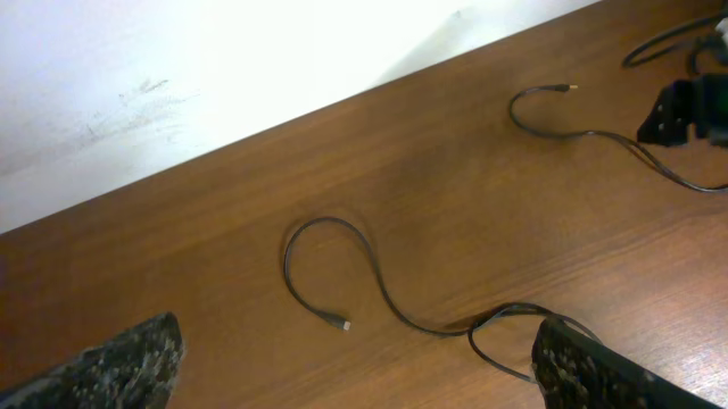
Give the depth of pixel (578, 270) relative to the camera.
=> ~0.519 m
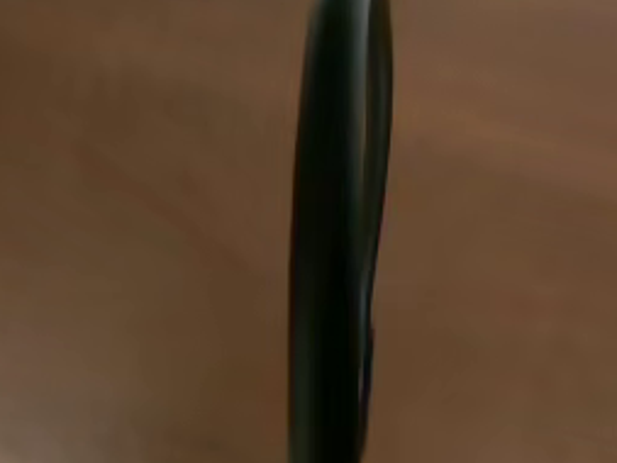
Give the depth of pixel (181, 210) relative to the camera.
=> ~0.536 m
